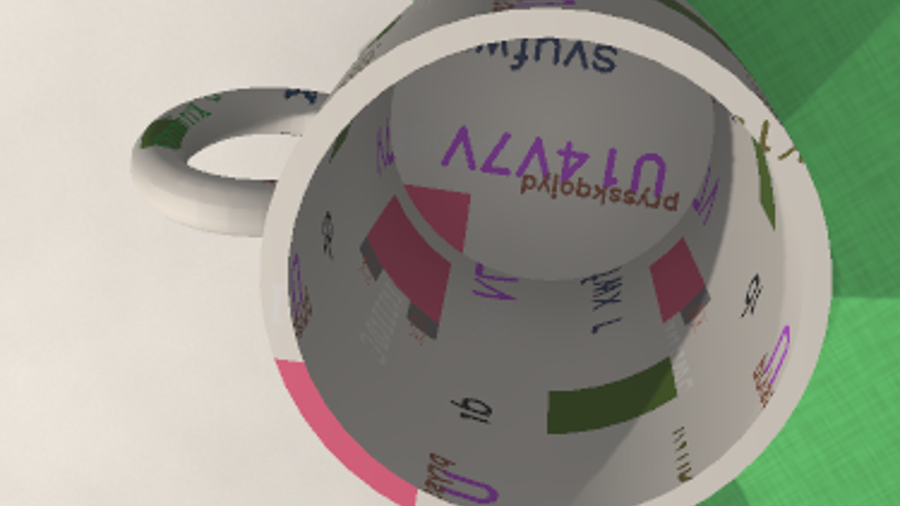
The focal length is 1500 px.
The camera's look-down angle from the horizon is 70 deg.
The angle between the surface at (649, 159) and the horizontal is 0 deg.
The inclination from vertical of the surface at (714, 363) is 2 deg.
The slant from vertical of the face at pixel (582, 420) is 2 deg.
